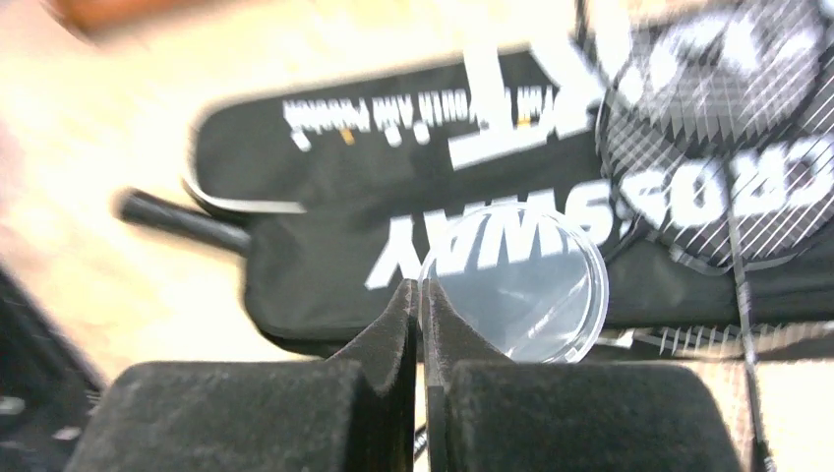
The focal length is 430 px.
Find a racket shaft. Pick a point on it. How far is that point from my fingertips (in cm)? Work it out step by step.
Where the fingertips would meet: pixel (420, 286), depth ≈ 15.0 cm
Racket shaft: pixel (146, 210), depth ≈ 33.7 cm
Forward = object depth - fingertip depth = 33.7 - 15.0 = 18.7 cm
Right of the fingertips ≈ -22.1 cm
Down from the fingertips ≈ -4.1 cm
Distance = sqrt(forward^2 + right^2 + down^2) = sqrt(18.7^2 + (-22.1)^2 + (-4.1)^2) = 29.2 cm
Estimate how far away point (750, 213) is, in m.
0.320
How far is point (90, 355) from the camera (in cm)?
34.6
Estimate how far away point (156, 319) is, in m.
0.350
